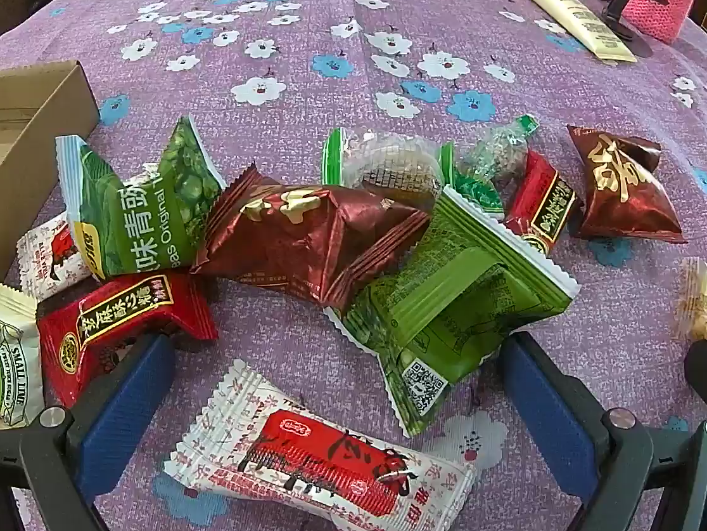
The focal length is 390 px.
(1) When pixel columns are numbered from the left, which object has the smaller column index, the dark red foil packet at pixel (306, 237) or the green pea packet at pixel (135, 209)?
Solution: the green pea packet
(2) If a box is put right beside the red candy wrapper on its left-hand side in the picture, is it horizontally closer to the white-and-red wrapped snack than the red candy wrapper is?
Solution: no
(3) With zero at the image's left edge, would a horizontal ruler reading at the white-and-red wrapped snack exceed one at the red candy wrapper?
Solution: yes
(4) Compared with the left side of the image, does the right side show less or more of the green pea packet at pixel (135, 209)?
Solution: less
